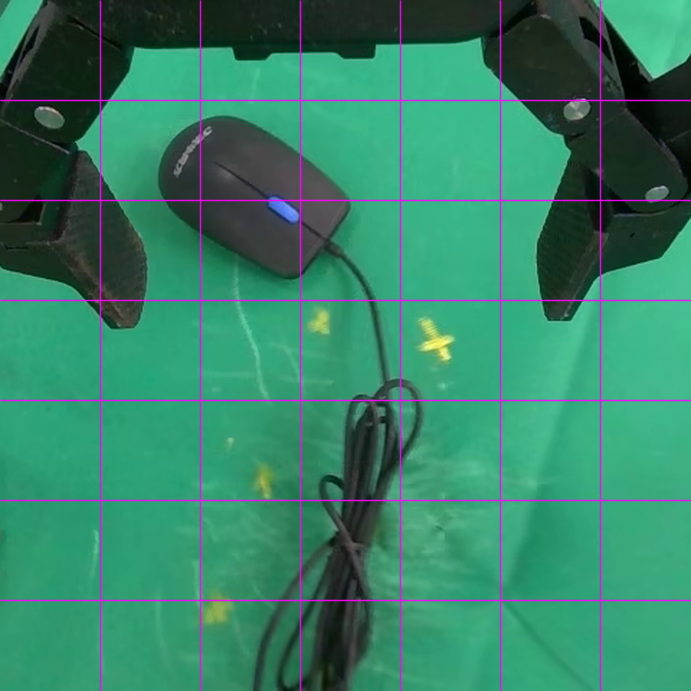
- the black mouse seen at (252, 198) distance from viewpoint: 30.1cm
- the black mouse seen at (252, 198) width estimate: 5.8cm
